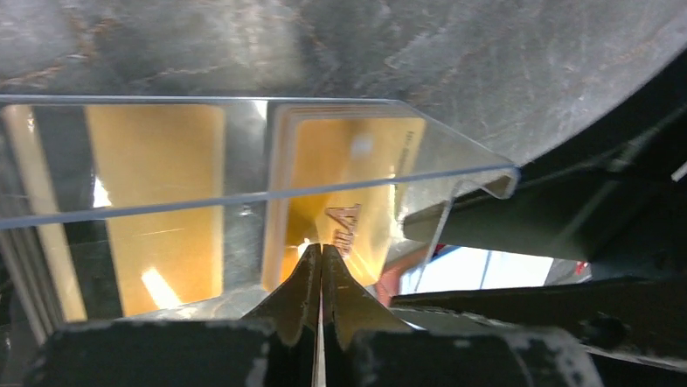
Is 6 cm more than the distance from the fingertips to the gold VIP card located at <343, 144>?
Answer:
yes
